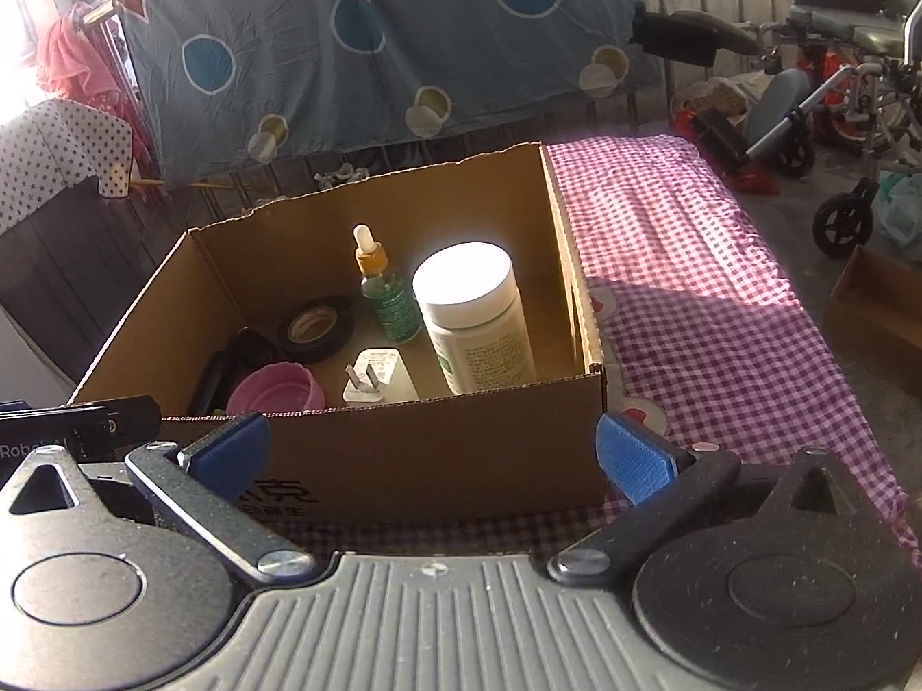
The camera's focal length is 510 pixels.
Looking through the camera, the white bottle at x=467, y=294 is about 23.3cm away.
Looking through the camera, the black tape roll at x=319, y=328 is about 40.2cm away.
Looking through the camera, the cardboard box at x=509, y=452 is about 20.3cm away.
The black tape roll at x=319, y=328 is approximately 6.4cm in width.
